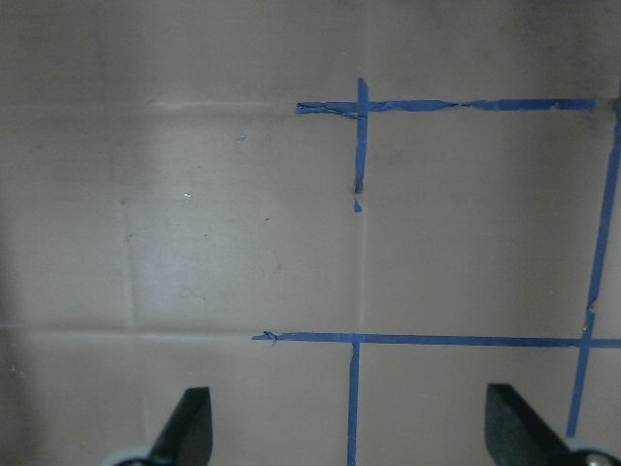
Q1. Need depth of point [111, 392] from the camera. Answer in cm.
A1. 52.3

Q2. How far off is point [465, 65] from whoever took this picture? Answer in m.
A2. 0.416

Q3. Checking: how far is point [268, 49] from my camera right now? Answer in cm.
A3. 42.3

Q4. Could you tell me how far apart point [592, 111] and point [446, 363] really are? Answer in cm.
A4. 28.8

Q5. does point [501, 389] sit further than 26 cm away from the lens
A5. No.

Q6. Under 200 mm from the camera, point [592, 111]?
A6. No.

